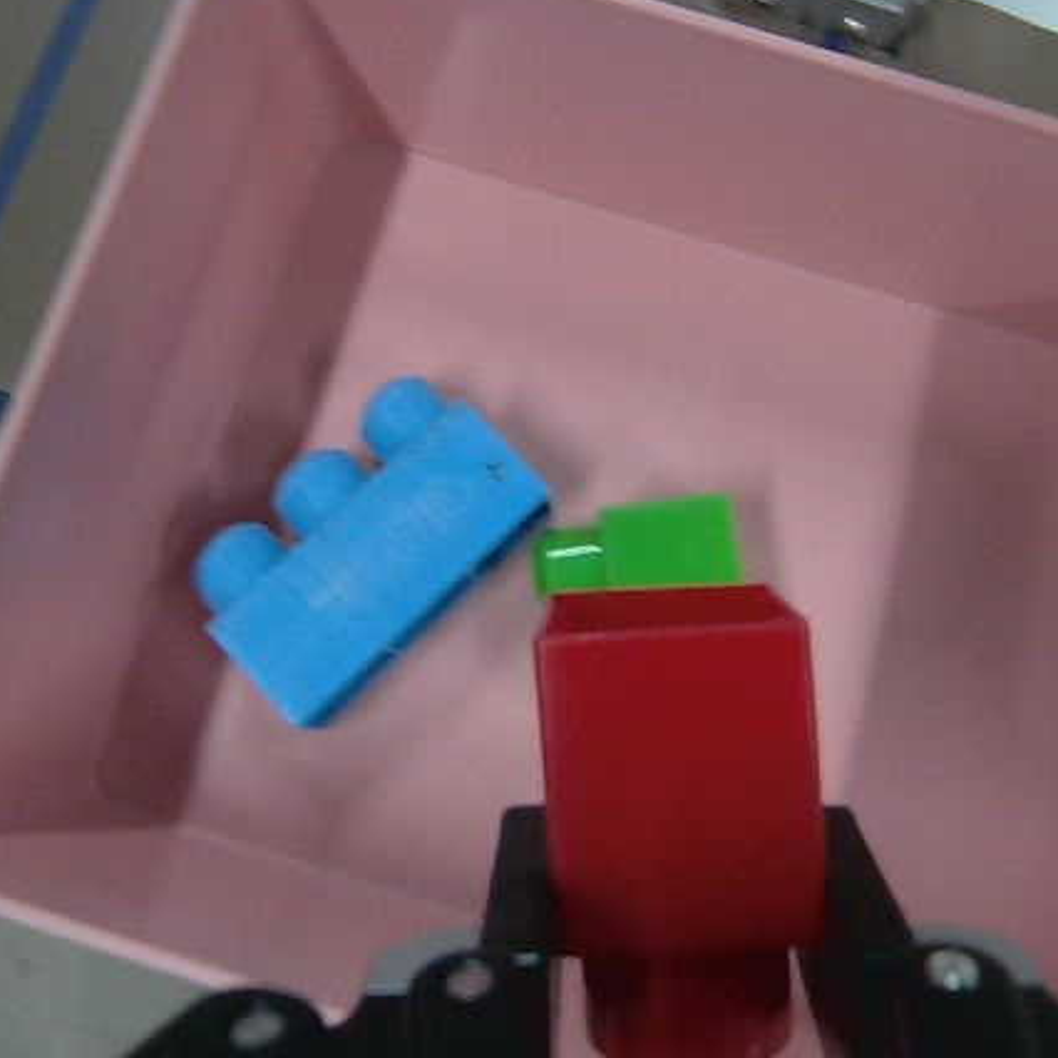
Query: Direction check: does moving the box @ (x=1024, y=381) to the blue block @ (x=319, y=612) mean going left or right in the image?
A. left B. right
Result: A
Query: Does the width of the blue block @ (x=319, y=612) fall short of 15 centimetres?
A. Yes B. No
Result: A
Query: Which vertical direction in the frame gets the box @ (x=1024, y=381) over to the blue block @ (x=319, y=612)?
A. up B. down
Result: B
